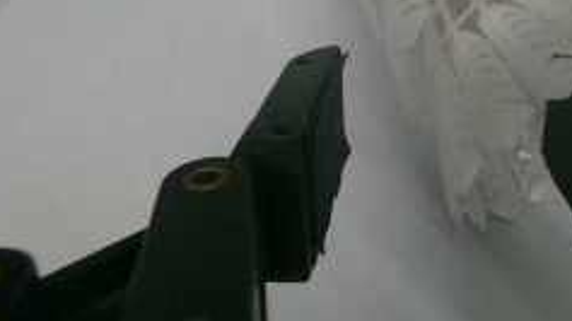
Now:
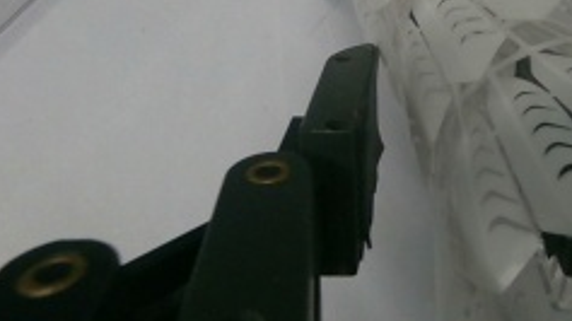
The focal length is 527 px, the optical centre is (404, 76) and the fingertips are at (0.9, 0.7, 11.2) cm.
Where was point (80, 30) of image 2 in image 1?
out of view
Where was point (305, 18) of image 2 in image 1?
out of view
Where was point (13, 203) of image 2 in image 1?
[21, 132]
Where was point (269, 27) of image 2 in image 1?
out of view
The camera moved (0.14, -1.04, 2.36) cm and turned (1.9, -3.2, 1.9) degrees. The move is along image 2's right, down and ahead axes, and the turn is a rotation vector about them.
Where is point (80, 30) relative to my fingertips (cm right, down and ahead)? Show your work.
Same point in image 1: out of view, so can't triangulate
Estimated depth ≈ 17.2 cm
Right of the camera = (x − centre x) × depth / focal length = (80 − 404) × 17.2 / 527 = -10.6 cm
Down from the camera = (y − centre y) × depth / focal length = (30 − 76) × 17.2 / 527 = -1.5 cm
Offset = (right, down, depth) − fingertips = (-10.6, -1.5, 17.2) − (0.9, 0.7, 11.2) = (-11.5, -2.2, 6.0) cm
Between the fingers? no
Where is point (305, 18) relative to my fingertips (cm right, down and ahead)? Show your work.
Same point in image 1: out of view, so can't triangulate
Estimated depth ≈ 15.6 cm
Right of the camera = (x − centre x) × depth / focal length = (305 − 404) × 15.6 / 527 = -2.9 cm
Down from the camera = (y − centre y) × depth / focal length = (18 − 76) × 15.6 / 527 = -1.7 cm
Offset = (right, down, depth) − fingertips = (-2.9, -1.7, 15.6) − (0.9, 0.7, 11.2) = (-3.8, -2.4, 4.4) cm
Between the fingers? no
